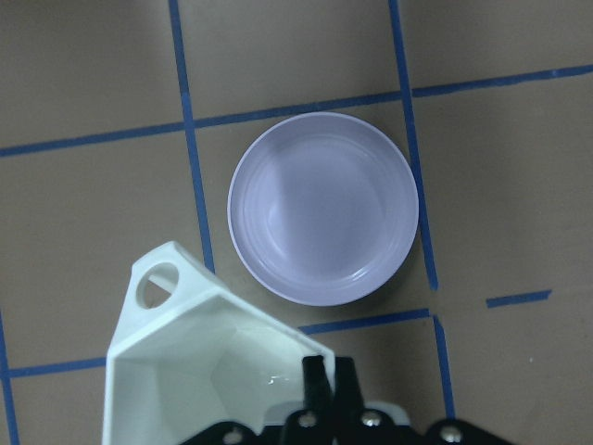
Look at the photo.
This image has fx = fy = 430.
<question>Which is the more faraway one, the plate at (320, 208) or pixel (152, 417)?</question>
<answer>plate at (320, 208)</answer>
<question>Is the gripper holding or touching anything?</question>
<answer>The gripper's black fingers are at the rim of the white container and seem to be touching it, though it's hard to tell whether they grip it firmly.</answer>
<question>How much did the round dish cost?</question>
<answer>The photo doesn't show what the round dish cost, so I can't tell.</answer>
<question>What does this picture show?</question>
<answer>It shows a pale round dish and an angular white container with a hole near its corner on a brown surface marked with blue lines, with a black gripper at the bottom edge.</answer>
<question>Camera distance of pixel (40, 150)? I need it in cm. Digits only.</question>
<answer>46.9</answer>
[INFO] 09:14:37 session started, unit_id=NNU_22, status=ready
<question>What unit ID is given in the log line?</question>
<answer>NNU_22</answer>
